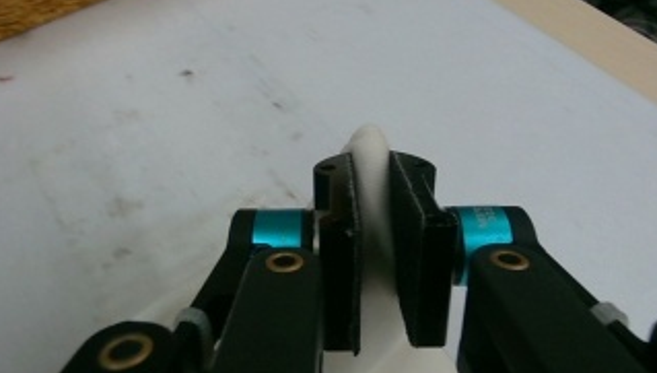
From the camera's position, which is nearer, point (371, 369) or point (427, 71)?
point (371, 369)

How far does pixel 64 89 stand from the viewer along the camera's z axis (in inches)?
12.71

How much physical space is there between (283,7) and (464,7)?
15.0cm

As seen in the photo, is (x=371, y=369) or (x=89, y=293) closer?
(x=371, y=369)

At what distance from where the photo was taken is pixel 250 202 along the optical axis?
26.7cm

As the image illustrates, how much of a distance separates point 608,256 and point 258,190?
0.202 metres

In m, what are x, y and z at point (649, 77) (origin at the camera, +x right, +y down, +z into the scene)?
(0.244, -0.083, 0.340)

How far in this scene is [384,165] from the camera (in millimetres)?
119

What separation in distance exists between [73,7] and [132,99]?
12.3 centimetres

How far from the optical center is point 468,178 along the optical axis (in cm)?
27.6

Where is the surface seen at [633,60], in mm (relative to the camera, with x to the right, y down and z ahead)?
(239, -99, 350)

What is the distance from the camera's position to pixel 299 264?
72mm

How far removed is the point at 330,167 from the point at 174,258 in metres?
0.168

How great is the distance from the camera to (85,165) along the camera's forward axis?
0.284m

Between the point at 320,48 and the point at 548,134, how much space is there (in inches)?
6.88

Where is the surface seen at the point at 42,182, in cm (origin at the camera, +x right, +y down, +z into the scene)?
(-17.9, -0.3, 27.7)

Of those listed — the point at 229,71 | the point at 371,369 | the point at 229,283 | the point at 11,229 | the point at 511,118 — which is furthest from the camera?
the point at 229,71

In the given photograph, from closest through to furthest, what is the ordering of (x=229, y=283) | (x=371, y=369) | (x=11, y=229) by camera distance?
1. (x=229, y=283)
2. (x=371, y=369)
3. (x=11, y=229)

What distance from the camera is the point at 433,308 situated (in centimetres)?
8.6

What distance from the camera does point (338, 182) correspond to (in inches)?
3.88

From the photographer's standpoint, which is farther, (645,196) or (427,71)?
(427,71)

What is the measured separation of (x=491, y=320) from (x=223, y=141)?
0.251 m

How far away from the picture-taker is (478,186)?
272mm
